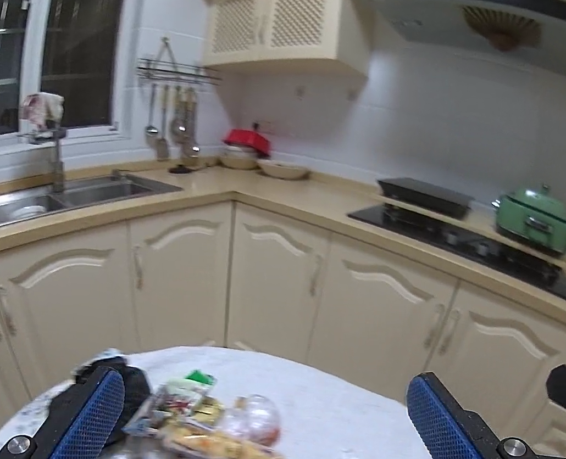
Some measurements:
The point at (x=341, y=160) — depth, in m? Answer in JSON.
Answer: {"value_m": 1.68}
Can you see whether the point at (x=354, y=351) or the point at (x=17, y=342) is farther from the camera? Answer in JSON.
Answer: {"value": "point at (x=354, y=351)"}
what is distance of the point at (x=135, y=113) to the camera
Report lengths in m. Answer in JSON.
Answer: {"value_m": 1.51}
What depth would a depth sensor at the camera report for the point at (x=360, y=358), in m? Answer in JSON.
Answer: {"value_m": 1.18}
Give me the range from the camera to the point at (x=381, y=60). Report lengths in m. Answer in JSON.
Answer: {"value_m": 1.46}
